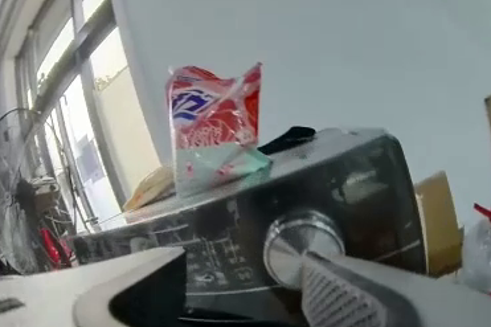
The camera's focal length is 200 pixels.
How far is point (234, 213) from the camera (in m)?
0.179
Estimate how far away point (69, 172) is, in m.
1.968
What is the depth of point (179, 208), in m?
0.202
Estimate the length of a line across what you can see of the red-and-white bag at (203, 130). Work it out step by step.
Actual size ≈ 13.9 cm
Opposite edges: (171, 132), (258, 127)
Size in the image = √((258 − 171)² + (132 − 127)²) = 87 px
